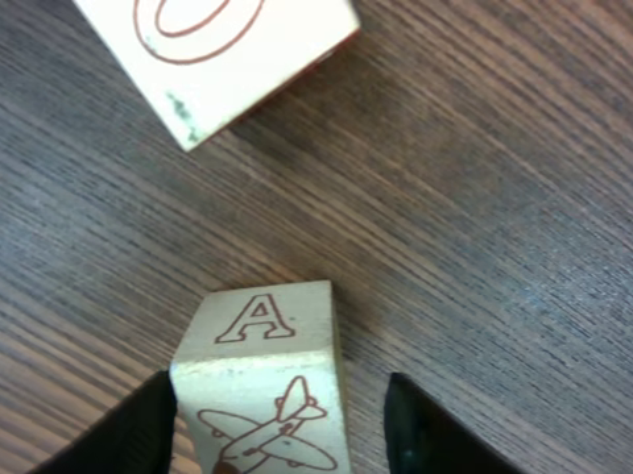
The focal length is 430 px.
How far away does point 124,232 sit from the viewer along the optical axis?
97 millimetres

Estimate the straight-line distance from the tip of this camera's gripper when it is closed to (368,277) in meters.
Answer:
0.03

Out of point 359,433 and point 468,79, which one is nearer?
point 468,79

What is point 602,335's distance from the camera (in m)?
0.10

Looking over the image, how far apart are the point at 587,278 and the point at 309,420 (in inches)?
2.74

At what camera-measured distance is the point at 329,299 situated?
0.301ft

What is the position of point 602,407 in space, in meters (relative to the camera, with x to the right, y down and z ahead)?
(0.071, 0.043, 0.113)

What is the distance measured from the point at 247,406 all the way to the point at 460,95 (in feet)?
0.24

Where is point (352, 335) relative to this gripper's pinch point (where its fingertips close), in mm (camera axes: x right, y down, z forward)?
(17, -10, 12)

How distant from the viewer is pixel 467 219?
3.74 inches

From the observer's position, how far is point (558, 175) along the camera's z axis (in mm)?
92

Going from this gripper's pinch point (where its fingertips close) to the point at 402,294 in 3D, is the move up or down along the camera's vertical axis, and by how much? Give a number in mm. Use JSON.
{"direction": "up", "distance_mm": 21}

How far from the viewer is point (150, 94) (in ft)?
0.19

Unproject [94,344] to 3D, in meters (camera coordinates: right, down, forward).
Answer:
(-0.059, 0.029, 0.110)

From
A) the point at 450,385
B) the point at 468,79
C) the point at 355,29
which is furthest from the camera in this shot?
the point at 450,385

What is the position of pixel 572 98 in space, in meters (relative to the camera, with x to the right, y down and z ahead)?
(0.049, -0.027, 0.086)

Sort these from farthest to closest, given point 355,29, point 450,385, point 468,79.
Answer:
point 450,385, point 468,79, point 355,29

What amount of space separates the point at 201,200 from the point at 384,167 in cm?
4.1

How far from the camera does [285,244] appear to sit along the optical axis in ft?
0.32

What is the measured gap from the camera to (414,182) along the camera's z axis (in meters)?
0.09

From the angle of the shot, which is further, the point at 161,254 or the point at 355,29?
the point at 161,254

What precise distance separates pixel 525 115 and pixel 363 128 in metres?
0.03

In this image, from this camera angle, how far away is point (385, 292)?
10.2 centimetres

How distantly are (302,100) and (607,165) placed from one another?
2.47 inches

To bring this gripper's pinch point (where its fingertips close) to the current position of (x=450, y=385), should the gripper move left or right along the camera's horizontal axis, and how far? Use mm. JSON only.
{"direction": "right", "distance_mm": 42}

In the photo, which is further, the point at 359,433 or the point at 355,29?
the point at 359,433

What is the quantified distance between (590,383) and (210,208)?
0.10m
